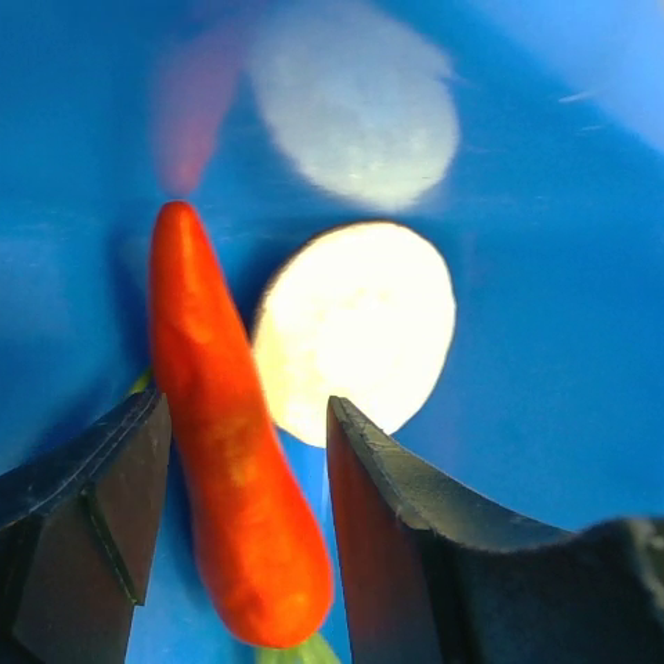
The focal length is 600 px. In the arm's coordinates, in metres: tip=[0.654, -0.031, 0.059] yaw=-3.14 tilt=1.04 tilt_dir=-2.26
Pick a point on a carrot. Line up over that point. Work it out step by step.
Carrot: pixel (262, 556)
Going straight down, the gripper lands at: (245, 405)
Gap right in the picture ≈ -0.002 m
Gap up in the picture ≈ -0.037 m
Picture right, in the arm's axes = (cos(yaw), sin(yaw)) = (cos(-3.14), sin(-3.14)) = (-1.000, -0.002)
Picture up, in the arm's axes = (-sin(yaw), cos(yaw)) = (0.002, -1.000)
Move = gap right × picture right + gap up × picture up = -0.002 × (-1.000, -0.002) + (-0.037) × (0.002, -1.000) = (0.002, 0.037) m
New position = tip + move = (0.654, -0.031) + (0.002, 0.037) = (0.656, 0.006) m
Length of the move = √(0.002² + 0.037²) = 0.037 m
Lined up before moving (within 0.02 m)? 0.037 ≥ 0.02, so no
